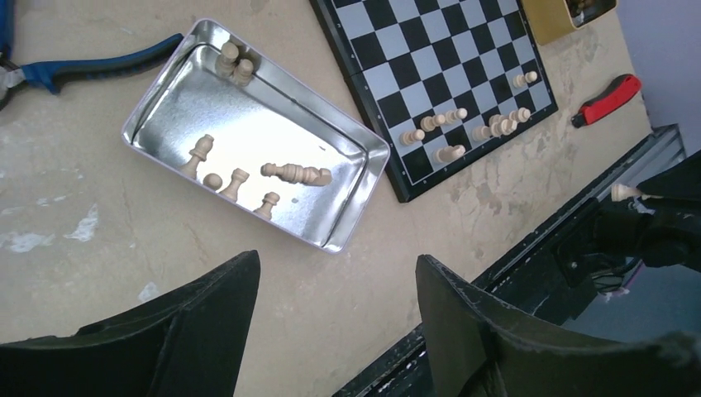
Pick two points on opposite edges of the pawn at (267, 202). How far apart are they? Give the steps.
Real size ≈ 2.5 cm
Edges: (261, 217), (272, 192)
Apparent size = √((272 − 261)² + (217 − 192)²) = 27 px
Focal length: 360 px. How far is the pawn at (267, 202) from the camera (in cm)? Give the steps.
Distance from the camera = focal length × real size / apparent size = 360 × 2.5 / 27 = 33.3 cm
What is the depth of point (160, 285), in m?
0.293
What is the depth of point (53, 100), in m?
0.265
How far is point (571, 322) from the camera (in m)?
0.503
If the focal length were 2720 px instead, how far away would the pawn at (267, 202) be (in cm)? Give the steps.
Distance from the camera = focal length × real size / apparent size = 2720 × 2.5 / 27 = 251.9 cm
